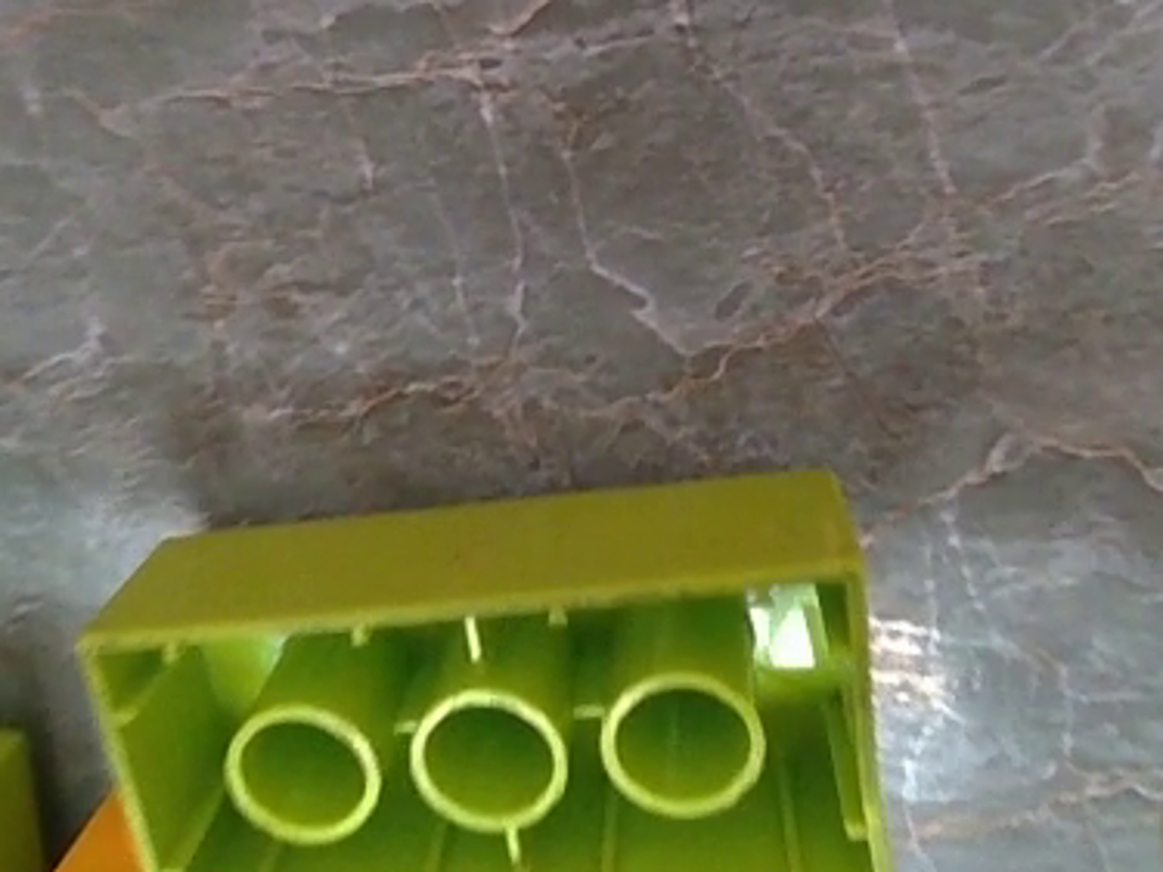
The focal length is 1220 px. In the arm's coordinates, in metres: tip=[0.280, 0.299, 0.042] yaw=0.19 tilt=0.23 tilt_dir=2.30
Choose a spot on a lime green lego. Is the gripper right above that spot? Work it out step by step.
Lime green lego: pixel (562, 712)
Where the gripper would land: (571, 725)
Offset right in the image ≈ -0.001 m
Offset up in the image ≈ 0.000 m
Image right, in the arm's axes = (cos(yaw), sin(yaw)) = (cos(0.19), sin(0.19)) = (0.982, 0.189)
Image up, in the arm's axes = (-sin(yaw), cos(yaw)) = (-0.189, 0.982)
Move = offset right · image right + offset up · image up = -0.001 · (0.982, 0.189) + 0.000 · (-0.189, 0.982) = (-0.001, 0.000) m
Goal = tip + move = (0.280, 0.299) + (-0.001, 0.000) = (0.279, 0.299) m
Length of the move = √((-0.001)² + 0.000²) = 0.001 m
Lined up (within 0.02 m)? 0.001 < 0.02, so yes
